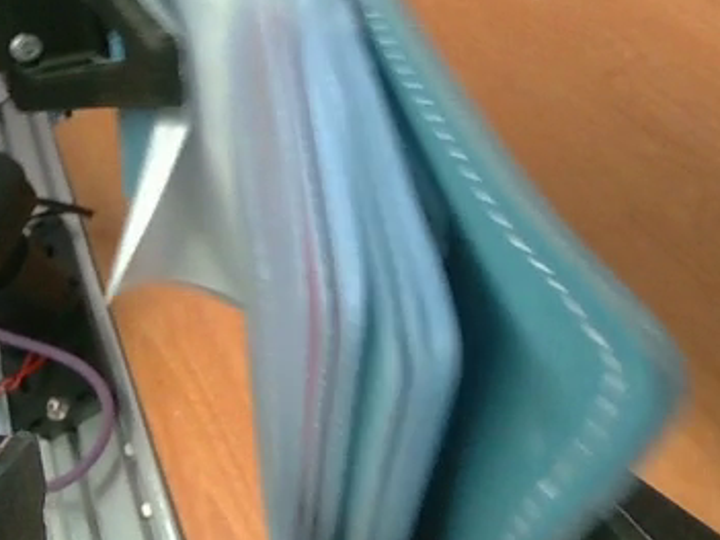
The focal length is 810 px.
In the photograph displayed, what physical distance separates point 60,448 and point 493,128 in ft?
1.140

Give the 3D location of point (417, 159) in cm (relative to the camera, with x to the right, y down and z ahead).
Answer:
(0.6, -1.2, 8.4)

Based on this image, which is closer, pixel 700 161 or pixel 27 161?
pixel 700 161

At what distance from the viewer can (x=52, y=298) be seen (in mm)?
526

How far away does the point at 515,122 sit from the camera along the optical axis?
21.44 inches

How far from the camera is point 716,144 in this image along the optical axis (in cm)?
48.6

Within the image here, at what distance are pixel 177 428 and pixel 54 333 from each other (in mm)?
121

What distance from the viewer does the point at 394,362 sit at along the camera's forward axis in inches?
3.02

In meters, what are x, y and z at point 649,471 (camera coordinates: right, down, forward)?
(0.131, 0.091, 0.392)

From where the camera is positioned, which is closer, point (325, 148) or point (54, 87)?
point (325, 148)

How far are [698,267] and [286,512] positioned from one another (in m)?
0.395

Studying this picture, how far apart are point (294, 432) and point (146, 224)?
88 millimetres

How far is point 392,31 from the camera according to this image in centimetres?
9.0

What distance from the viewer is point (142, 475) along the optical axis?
470 millimetres

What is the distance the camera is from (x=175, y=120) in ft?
0.515

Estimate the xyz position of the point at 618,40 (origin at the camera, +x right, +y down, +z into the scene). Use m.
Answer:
(0.178, -0.159, 0.562)

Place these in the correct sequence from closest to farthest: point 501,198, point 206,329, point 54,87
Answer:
point 501,198, point 54,87, point 206,329

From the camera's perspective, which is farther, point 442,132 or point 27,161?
point 27,161

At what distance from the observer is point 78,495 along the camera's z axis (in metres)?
0.472

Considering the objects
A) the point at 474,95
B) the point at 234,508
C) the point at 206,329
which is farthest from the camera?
the point at 474,95

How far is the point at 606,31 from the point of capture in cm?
57.0

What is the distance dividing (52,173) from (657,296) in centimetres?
48.8
